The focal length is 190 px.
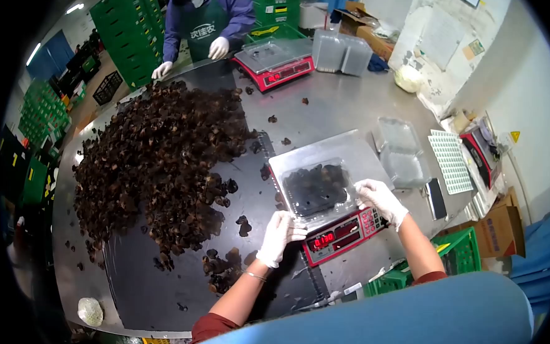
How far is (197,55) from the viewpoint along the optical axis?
86.5 cm

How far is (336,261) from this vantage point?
1.564 ft

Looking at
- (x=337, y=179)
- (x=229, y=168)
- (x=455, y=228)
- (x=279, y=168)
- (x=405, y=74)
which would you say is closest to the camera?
(x=337, y=179)

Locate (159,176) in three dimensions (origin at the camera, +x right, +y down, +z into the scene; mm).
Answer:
(-383, 12, 549)

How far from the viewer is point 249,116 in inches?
27.75

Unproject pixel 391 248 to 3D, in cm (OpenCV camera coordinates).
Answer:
(35.5, 23.5, 47.4)

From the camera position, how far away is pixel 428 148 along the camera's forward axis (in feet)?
2.07

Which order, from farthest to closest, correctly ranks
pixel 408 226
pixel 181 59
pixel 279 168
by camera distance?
1. pixel 181 59
2. pixel 279 168
3. pixel 408 226

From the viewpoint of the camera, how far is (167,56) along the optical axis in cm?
81.3

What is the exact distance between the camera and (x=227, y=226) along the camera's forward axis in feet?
1.76

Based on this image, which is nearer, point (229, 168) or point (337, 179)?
point (337, 179)

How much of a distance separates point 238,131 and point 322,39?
603mm

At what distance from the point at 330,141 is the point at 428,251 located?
1.271ft

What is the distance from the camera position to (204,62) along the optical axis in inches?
36.03

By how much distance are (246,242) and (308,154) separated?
0.980 feet

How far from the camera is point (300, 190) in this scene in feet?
1.37

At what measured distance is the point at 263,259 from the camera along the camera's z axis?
34.4 cm

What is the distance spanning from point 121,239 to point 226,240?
0.43m

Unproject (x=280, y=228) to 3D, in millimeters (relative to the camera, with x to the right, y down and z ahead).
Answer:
(10, 113, 371)

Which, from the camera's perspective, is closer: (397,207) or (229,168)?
(397,207)

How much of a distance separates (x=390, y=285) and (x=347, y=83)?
87.6 centimetres

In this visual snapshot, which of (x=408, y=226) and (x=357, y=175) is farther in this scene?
(x=357, y=175)

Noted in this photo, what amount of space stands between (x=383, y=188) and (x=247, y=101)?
0.60 metres
